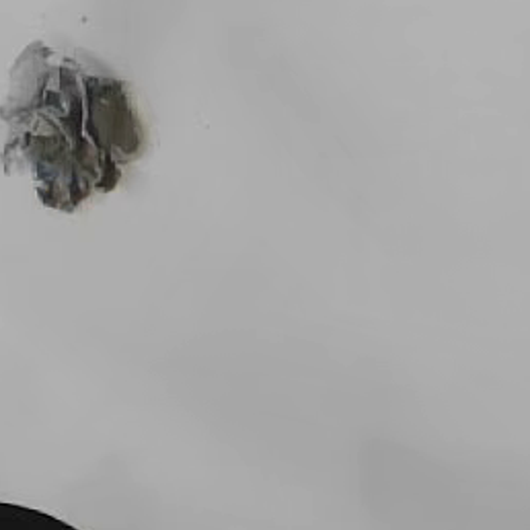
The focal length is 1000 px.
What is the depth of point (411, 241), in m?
0.263
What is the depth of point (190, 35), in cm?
25.7
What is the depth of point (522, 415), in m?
0.272
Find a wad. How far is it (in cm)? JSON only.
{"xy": [68, 126], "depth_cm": 24.5}
